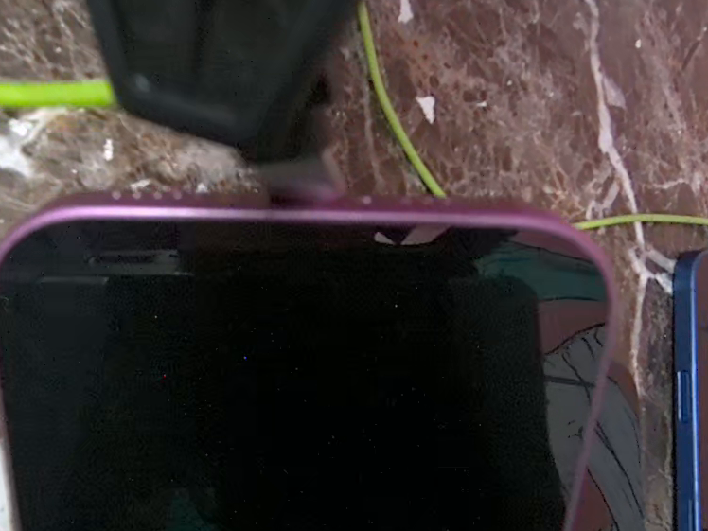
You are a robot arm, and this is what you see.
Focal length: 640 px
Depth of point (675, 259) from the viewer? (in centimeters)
about 25.5 cm
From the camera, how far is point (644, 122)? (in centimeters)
about 25.0 cm
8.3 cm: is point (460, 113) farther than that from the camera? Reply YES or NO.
YES
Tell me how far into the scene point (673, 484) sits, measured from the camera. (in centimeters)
about 24.7 cm
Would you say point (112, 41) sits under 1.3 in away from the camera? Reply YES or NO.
NO
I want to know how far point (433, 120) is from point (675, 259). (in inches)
about 4.6 in
